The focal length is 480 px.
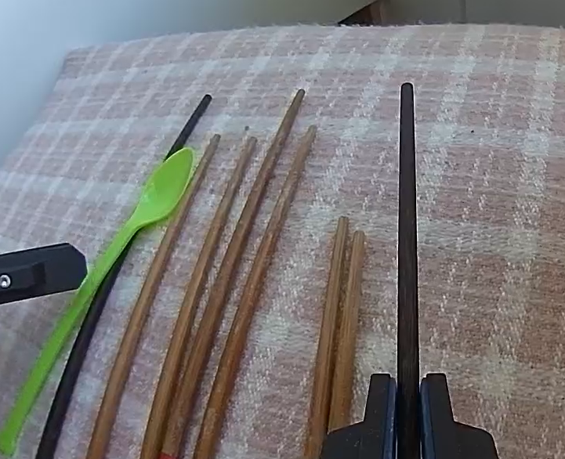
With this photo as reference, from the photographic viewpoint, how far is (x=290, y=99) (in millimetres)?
237

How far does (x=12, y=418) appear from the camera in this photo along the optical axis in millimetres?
197

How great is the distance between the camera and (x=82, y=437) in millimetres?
177

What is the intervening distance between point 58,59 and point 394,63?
1.041 feet

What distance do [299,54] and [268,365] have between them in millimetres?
173

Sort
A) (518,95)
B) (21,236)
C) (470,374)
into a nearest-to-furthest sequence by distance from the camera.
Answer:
(470,374), (518,95), (21,236)

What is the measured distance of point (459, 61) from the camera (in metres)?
0.209

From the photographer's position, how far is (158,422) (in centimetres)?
16.4

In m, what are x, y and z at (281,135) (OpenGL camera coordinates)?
(-0.001, 0.042, -0.218)

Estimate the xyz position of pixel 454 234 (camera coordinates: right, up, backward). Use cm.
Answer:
(5.9, -0.1, -16.0)

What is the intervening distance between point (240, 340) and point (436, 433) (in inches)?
3.67

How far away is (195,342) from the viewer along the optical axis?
6.88 inches

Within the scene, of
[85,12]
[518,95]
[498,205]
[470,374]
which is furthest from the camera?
[85,12]

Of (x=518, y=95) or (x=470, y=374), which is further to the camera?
(x=518, y=95)

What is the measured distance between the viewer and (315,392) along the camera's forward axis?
14.6 centimetres

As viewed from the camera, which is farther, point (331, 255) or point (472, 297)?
point (331, 255)

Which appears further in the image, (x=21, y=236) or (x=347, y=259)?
(x=21, y=236)

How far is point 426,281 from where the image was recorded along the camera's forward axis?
0.507 ft

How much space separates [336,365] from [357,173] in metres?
0.080

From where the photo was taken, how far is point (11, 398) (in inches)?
8.13

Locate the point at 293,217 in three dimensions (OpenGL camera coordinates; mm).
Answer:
(4, 5, -193)

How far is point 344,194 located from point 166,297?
84mm

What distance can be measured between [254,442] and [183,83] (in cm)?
21.7
